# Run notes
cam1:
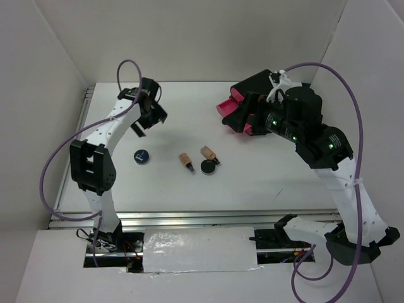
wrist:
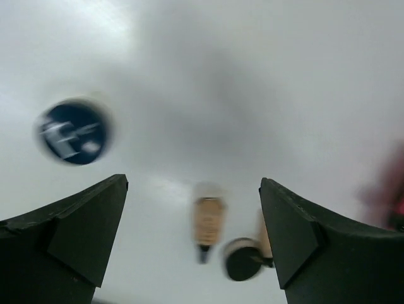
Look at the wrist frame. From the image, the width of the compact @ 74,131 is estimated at 67 millimeters.
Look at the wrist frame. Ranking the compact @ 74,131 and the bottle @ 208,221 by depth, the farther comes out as the bottle.
